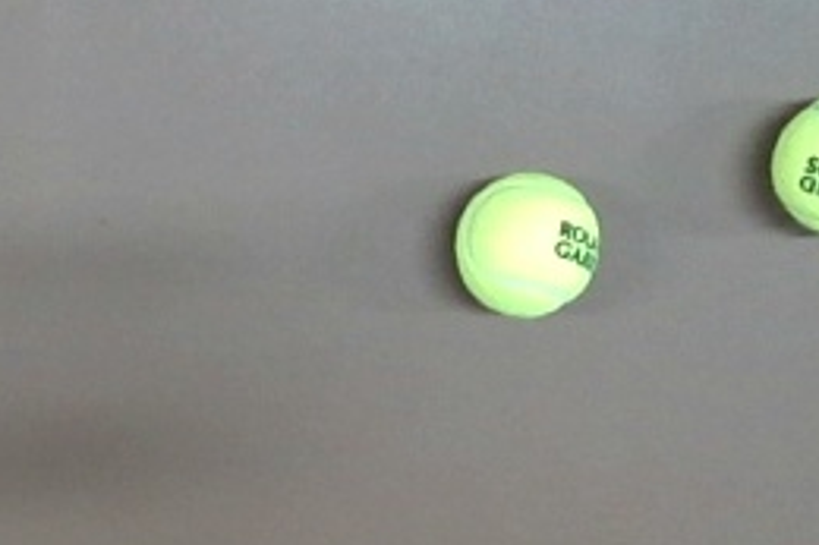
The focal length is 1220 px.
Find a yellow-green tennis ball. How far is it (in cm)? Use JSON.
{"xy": [527, 237], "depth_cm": 56.1}
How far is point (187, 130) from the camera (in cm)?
61.4
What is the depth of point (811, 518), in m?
0.65
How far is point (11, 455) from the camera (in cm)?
65.4
